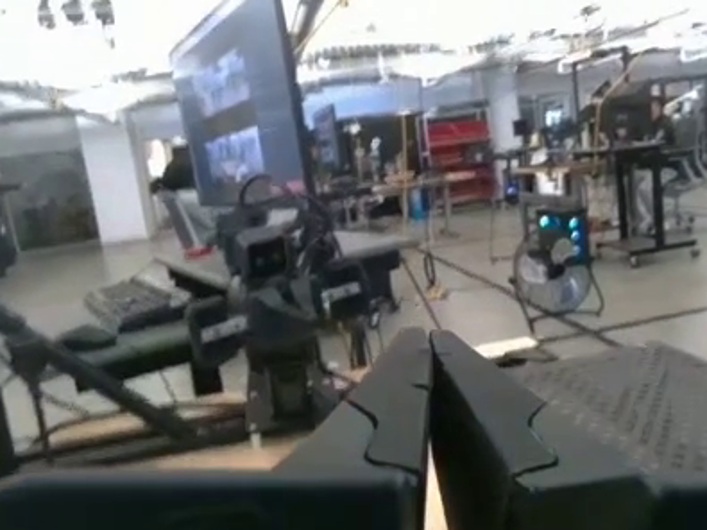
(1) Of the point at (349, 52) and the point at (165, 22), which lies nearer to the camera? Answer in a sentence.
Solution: The point at (165, 22) is closer.
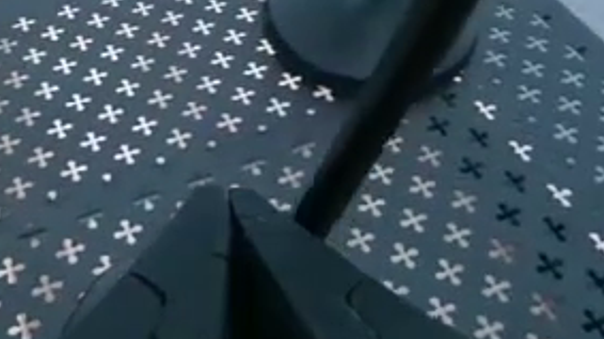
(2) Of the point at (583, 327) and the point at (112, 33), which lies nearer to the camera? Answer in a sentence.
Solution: The point at (583, 327) is closer.
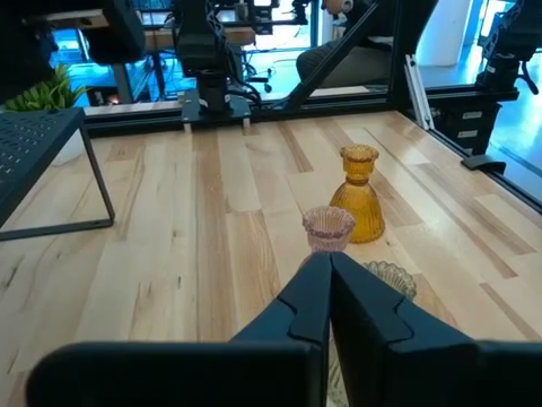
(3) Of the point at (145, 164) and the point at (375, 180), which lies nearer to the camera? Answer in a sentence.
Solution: The point at (375, 180) is closer.
